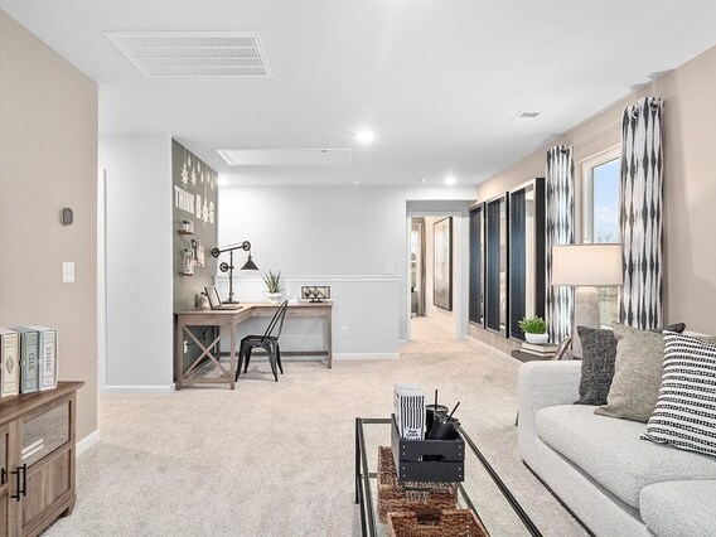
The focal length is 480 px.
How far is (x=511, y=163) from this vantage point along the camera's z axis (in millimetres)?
5825

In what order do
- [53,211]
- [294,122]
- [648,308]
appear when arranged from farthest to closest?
[294,122]
[648,308]
[53,211]

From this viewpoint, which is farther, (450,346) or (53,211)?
(450,346)

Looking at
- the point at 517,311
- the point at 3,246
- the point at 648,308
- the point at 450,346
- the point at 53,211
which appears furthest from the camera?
the point at 450,346

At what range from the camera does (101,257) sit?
4445mm

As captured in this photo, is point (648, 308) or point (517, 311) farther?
point (517, 311)

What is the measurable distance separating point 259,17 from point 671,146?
8.73 feet

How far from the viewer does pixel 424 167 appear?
595 centimetres

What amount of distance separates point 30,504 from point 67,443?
318 millimetres

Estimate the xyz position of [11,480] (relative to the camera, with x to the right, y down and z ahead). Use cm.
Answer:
(-133, 81, 179)

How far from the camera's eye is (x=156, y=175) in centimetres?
443

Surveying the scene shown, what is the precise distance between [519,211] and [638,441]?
157 inches

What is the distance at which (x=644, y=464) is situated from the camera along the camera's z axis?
181 cm

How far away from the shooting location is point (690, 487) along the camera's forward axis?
1.66m

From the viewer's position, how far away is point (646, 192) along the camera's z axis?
320 centimetres

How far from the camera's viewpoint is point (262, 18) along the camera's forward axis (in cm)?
239

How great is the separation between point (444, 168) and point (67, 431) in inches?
198

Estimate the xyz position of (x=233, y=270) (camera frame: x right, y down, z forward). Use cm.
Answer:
(-178, 3, 680)

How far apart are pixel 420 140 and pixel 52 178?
3206mm

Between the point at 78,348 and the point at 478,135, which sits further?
the point at 478,135

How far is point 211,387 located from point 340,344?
2.06 metres

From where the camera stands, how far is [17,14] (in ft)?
7.62

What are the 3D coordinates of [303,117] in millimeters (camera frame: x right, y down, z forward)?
(-460, -1260, 3982)
